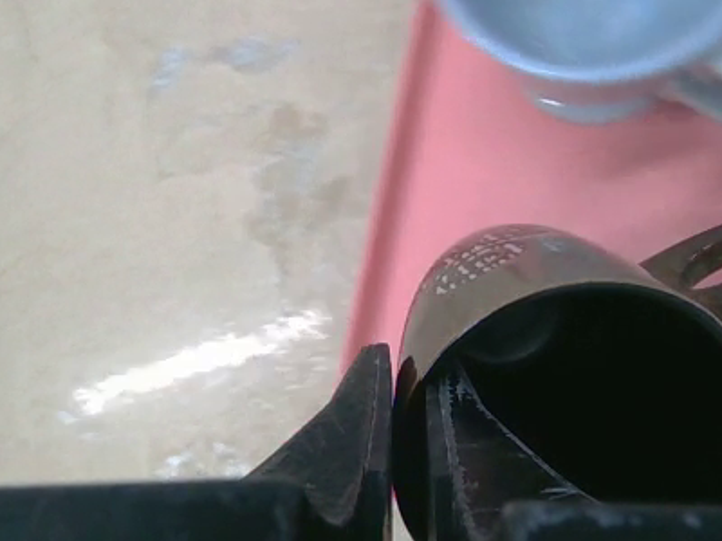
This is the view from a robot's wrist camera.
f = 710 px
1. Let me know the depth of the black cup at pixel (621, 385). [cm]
15.9 centimetres
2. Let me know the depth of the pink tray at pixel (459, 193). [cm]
26.8 centimetres
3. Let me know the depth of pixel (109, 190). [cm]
32.2 centimetres
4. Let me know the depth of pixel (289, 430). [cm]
28.9 centimetres
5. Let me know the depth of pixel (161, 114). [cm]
31.4 centimetres
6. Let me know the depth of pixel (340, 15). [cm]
28.9 centimetres
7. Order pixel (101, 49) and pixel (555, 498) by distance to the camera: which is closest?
Pixel (555, 498)
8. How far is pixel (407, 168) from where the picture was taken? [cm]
27.3 centimetres
